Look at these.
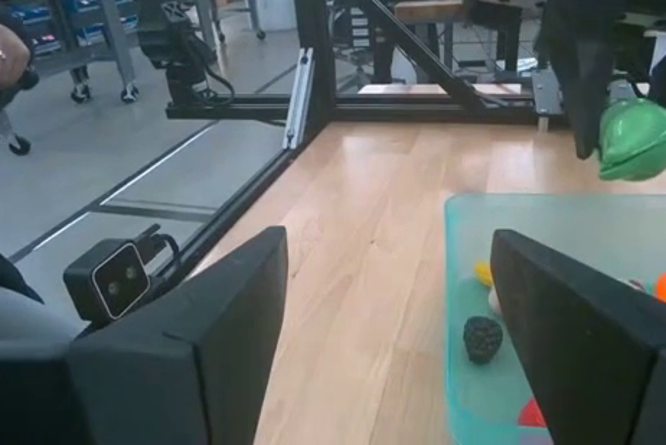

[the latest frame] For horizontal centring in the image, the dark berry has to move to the left.
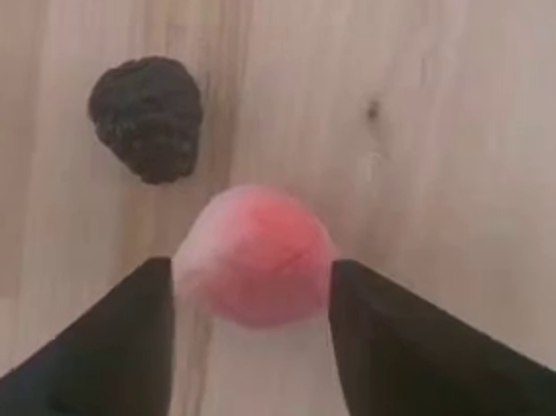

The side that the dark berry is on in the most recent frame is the left.
